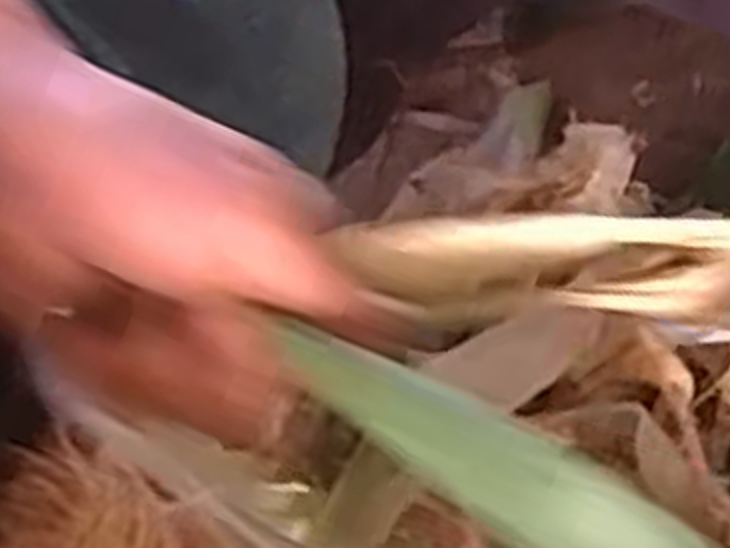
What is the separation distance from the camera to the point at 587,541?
341mm

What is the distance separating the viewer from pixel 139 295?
0.353m

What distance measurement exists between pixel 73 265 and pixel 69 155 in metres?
0.028

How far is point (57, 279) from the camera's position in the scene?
0.352 m

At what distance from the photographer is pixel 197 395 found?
0.351 meters

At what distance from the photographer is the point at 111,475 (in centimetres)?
33.1

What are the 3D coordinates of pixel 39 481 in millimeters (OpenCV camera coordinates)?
(-72, 47, 328)

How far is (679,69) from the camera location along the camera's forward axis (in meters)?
0.850

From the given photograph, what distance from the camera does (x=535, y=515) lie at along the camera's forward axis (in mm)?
340

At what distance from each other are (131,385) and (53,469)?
32mm

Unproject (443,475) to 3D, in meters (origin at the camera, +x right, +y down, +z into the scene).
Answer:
(0.019, 0.048, 0.339)

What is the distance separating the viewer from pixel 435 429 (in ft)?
1.129

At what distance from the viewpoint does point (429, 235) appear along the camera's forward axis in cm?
37.6

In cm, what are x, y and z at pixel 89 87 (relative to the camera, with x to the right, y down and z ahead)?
(-6.4, -4.4, 34.9)

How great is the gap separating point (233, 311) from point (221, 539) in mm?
55
